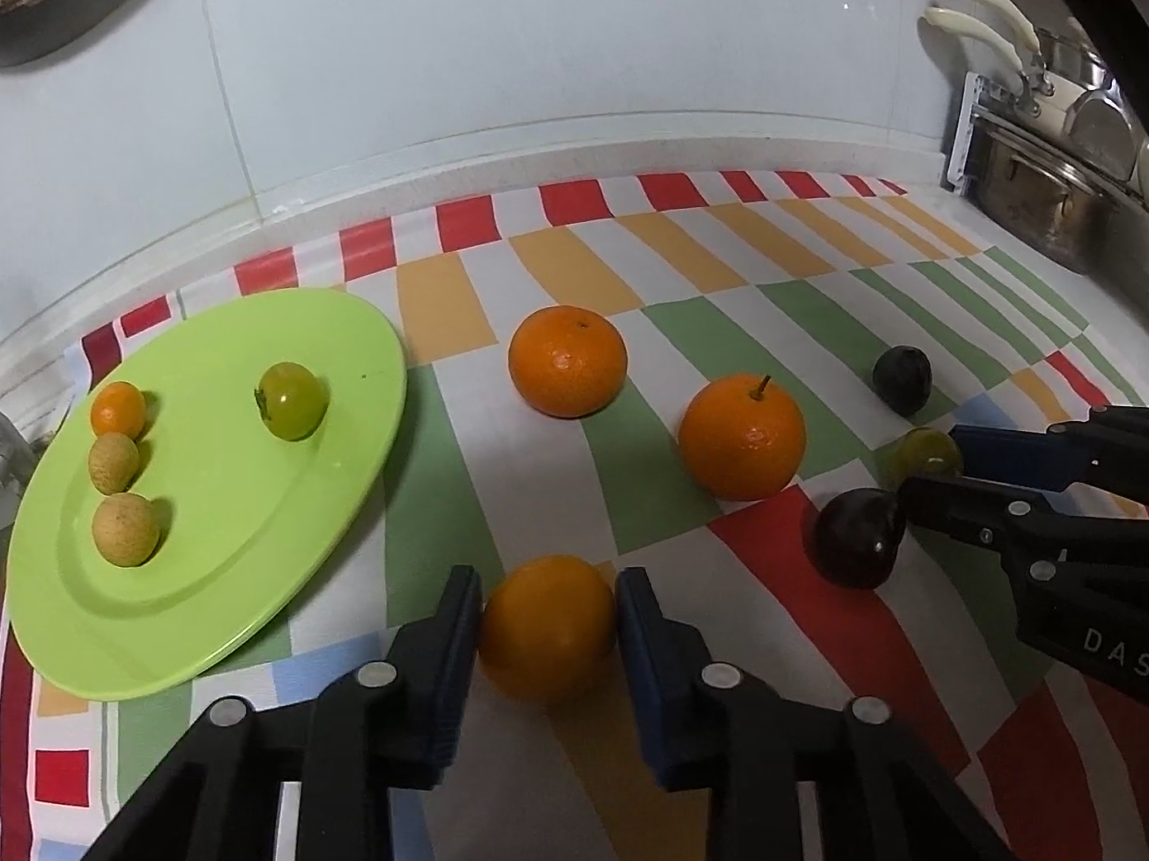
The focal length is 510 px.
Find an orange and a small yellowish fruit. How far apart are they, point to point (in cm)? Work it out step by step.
Orange: at (564, 355), depth: about 16.3 cm
Small yellowish fruit: at (124, 527), depth: about 13.2 cm
Gap across the image: about 16.6 cm
Depth gap = 16.3 - 13.2 = 3.1 cm
Distance = sqrt(gap across the image^2 + depth gap^2) = sqrt(16.6^2 + 3.1^2) = 16.9 cm
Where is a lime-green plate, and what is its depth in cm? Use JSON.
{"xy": [257, 508], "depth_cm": 15.9}
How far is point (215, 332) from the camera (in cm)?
22.8
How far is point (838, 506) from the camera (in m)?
0.126
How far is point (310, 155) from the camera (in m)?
0.253
